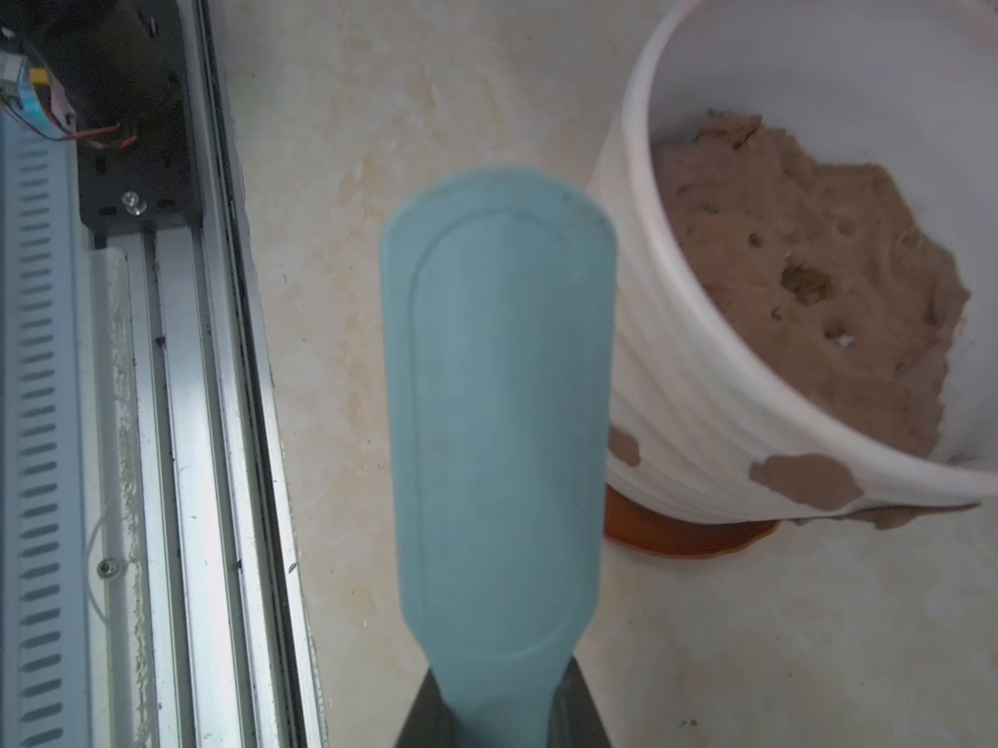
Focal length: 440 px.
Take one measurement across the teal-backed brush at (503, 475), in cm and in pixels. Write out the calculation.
Real span ≈ 3.3 cm
Edges: (392, 475), (604, 475)
Apparent span = 604 − 392 = 212 px
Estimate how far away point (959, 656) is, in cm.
27.0
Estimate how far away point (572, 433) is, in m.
0.065
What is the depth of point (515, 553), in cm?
6.6
